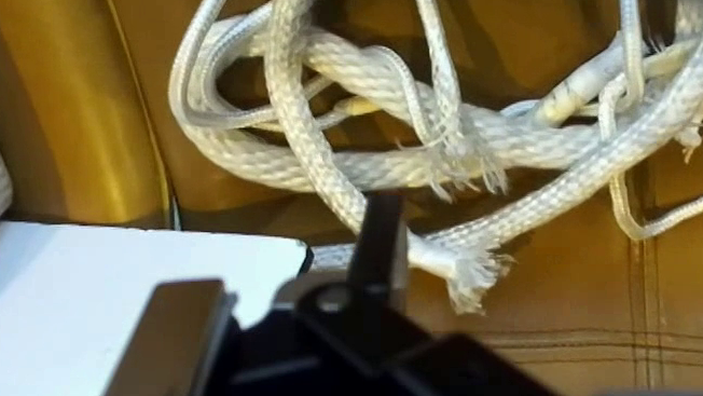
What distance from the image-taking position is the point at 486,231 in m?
0.33

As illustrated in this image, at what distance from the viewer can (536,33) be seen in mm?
299

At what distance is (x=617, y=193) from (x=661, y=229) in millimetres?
25

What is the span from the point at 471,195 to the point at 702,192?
96 millimetres

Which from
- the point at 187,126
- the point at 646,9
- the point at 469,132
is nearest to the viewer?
the point at 646,9

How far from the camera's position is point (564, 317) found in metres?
0.35

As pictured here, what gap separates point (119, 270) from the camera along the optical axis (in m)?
0.36

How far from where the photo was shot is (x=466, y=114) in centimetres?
31.4

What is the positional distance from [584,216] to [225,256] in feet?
0.49

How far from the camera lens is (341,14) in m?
0.32

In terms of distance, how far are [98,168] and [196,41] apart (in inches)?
3.70

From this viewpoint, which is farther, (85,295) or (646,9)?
(85,295)

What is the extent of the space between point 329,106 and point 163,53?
0.07 metres

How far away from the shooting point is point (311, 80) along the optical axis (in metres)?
0.33

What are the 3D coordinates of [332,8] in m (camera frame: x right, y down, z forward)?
(-0.007, -0.076, 0.318)

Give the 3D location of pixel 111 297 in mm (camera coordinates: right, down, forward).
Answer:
(-95, 39, 347)

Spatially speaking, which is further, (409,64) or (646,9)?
(409,64)

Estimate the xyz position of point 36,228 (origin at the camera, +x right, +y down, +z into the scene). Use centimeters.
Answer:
(-14.3, 1.3, 39.7)

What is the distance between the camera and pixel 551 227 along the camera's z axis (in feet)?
1.11

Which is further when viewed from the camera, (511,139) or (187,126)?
(187,126)

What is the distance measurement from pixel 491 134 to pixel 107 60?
16.9 cm

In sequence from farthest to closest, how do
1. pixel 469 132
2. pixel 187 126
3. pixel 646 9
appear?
pixel 187 126 → pixel 469 132 → pixel 646 9

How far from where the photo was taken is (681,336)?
336mm
